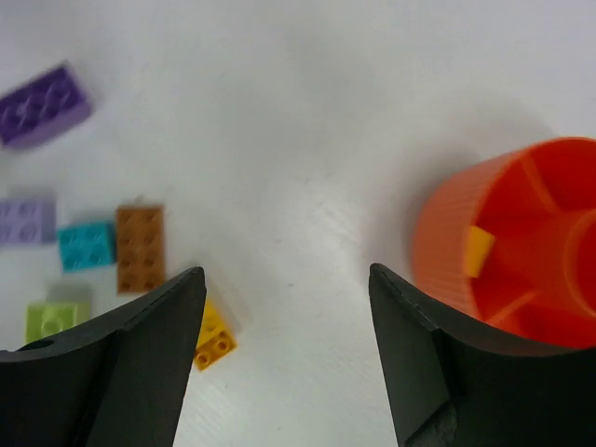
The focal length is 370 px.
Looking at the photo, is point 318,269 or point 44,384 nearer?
point 44,384

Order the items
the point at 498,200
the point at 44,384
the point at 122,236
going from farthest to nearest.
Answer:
the point at 122,236 > the point at 498,200 > the point at 44,384

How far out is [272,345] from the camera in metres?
0.282

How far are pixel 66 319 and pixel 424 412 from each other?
0.802 ft

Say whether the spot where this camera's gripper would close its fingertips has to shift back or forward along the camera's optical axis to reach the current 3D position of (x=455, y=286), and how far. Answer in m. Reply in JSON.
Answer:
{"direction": "forward", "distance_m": 0.062}

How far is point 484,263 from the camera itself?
24.3cm

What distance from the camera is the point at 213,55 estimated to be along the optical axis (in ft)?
0.933

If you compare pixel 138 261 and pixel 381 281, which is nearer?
pixel 381 281

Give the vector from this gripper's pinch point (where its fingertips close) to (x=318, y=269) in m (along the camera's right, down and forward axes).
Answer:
(0.020, 0.015, 0.140)

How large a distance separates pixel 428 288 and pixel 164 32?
0.272m

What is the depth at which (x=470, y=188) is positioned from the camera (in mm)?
230

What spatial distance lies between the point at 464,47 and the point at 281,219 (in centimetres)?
21.7

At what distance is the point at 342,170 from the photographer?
29.5 centimetres

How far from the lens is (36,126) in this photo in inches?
9.71

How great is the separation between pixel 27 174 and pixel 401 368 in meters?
0.286

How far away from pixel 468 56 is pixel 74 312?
0.368m

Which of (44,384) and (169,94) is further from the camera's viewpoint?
(169,94)

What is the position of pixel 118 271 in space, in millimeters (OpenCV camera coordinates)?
(-128, 32, 258)

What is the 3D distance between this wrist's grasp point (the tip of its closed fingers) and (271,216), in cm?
14.0

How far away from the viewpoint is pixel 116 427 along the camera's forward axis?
3.05 inches

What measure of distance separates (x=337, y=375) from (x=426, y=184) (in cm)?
17.0

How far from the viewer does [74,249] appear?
0.813 ft

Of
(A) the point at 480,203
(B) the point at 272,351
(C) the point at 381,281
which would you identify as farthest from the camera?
(B) the point at 272,351

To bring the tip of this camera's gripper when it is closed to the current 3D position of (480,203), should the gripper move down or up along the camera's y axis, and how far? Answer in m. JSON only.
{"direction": "up", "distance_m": 0.032}

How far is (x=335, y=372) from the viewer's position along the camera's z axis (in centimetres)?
28.8

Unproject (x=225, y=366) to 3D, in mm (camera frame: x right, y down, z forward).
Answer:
(-56, 106, 276)

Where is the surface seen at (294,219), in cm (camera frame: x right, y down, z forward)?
(-0.4, -0.5, 28.8)
